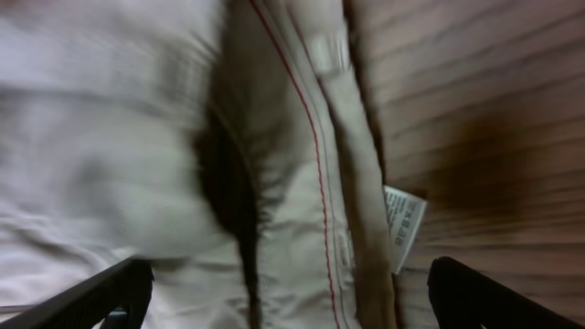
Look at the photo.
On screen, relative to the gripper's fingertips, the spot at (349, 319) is lower.
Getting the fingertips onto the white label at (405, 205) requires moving 4.7 cm right, 0.5 cm up and 3.2 cm forward.
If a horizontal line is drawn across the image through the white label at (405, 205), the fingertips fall below it.
